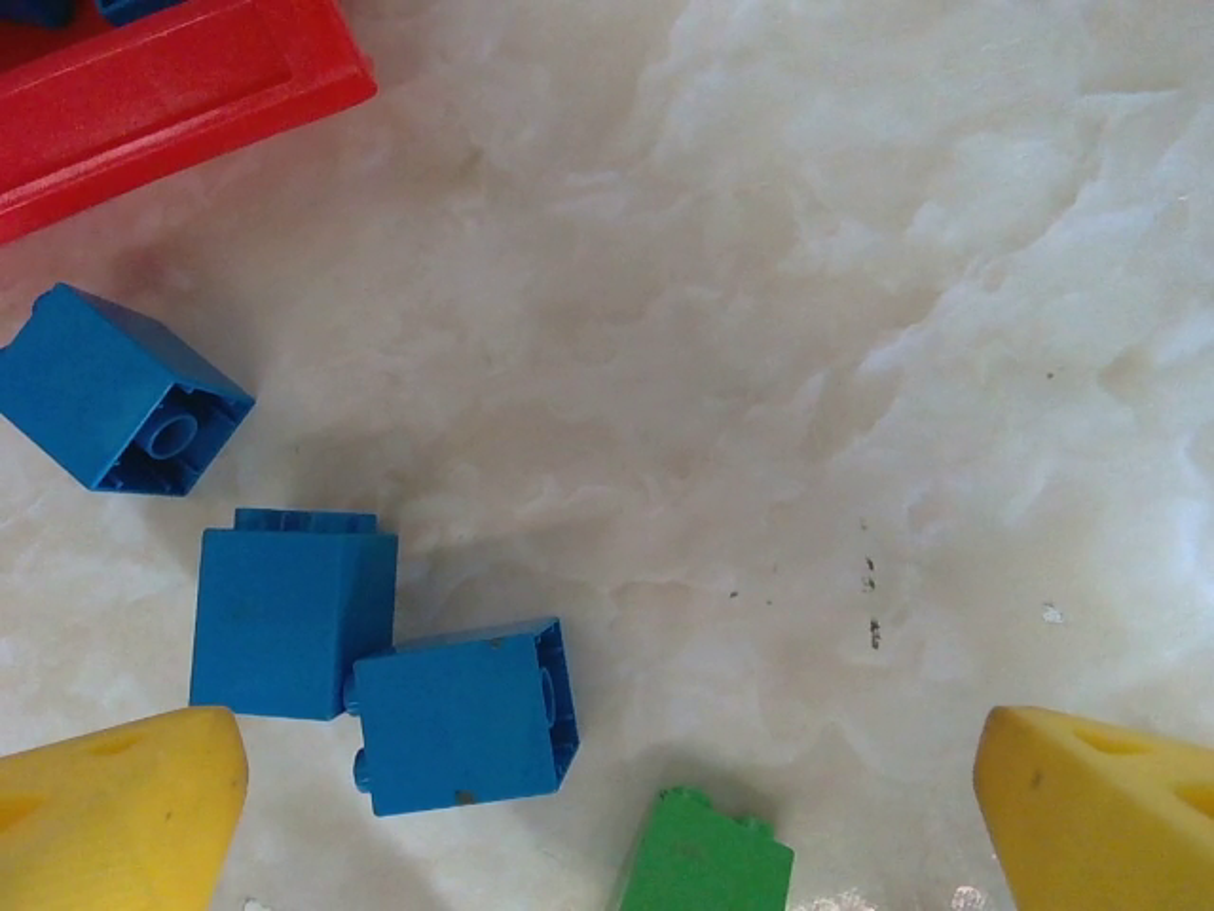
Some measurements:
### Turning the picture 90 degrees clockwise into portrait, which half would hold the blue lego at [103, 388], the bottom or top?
Top

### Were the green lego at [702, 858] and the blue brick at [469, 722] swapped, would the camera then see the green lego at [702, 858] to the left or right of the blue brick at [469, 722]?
Left

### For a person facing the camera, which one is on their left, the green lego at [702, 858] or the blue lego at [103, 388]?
The green lego

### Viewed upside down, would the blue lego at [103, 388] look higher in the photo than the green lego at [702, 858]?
No

